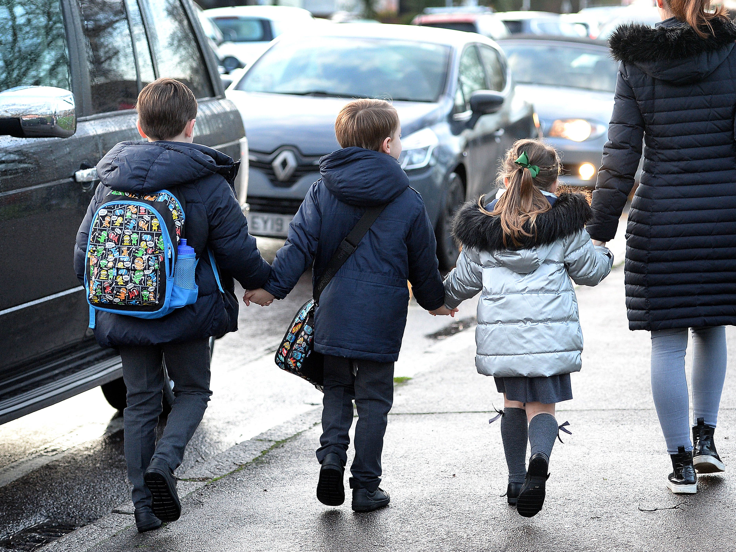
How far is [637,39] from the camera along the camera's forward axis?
7311 millimetres

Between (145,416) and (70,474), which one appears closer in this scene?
(145,416)

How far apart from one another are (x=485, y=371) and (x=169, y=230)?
1.23 meters

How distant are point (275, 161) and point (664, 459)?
713cm

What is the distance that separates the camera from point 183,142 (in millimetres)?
6980

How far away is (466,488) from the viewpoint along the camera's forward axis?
7.69 meters

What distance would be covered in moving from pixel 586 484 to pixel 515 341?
39.7 inches

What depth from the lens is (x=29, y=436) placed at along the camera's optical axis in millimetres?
9501

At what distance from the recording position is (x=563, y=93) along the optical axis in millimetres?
22441

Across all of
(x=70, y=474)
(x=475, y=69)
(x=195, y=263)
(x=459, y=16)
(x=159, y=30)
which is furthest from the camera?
(x=459, y=16)

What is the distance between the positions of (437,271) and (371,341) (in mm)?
488

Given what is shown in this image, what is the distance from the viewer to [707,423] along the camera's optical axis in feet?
25.7

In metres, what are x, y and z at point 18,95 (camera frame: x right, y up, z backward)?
(-1.19, 0.61, -7.02)

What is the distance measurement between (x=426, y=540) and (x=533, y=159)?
135 centimetres

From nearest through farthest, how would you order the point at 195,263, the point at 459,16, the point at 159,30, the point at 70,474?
the point at 195,263 → the point at 70,474 → the point at 159,30 → the point at 459,16

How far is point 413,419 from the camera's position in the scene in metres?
9.40

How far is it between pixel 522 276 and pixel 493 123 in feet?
35.5

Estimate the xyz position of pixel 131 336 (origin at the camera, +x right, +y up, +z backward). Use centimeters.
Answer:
(-77, -20, -673)

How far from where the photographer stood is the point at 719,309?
7348mm

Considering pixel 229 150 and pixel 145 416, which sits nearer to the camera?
pixel 145 416

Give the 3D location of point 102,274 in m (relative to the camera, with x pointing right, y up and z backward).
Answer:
(-0.84, 0.00, -6.56)

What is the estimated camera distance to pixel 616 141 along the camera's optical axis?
744cm
